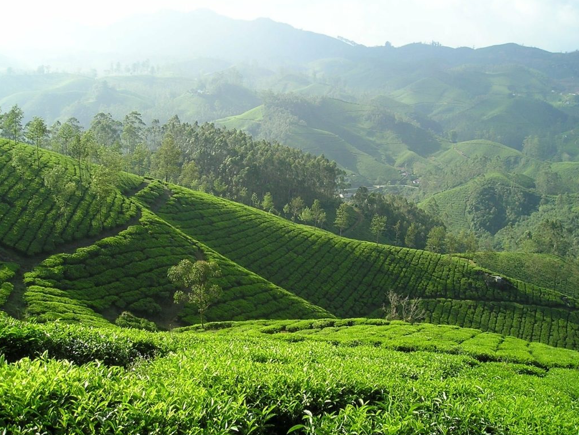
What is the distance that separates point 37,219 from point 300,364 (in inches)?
1807

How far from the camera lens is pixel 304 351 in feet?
55.5

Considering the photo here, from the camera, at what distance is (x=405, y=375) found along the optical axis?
14324 mm

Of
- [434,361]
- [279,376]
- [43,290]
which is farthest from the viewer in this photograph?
[43,290]

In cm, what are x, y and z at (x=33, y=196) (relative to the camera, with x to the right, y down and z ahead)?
(-3333, -272, 5049)

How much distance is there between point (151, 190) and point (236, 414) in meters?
72.9

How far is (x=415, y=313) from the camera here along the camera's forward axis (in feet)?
193

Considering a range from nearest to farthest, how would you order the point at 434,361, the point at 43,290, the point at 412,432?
1. the point at 412,432
2. the point at 434,361
3. the point at 43,290

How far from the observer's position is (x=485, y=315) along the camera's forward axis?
66.6 meters

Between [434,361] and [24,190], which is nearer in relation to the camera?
[434,361]

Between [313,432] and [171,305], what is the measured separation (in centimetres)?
3878

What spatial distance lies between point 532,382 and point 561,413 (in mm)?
10373

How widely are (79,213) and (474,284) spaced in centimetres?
6931

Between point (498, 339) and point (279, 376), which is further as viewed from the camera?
point (498, 339)

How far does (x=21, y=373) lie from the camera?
713 cm

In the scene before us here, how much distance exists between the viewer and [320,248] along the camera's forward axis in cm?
7352

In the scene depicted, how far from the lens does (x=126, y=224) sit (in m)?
54.2

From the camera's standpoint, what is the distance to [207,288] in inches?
1739

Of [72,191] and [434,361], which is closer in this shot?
[434,361]

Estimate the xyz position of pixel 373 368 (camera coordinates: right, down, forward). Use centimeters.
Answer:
(287, 519, 1327)

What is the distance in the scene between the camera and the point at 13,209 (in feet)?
152

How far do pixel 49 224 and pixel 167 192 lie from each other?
32140 mm

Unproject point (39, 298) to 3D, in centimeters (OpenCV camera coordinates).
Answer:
(-2195, 715, 3407)
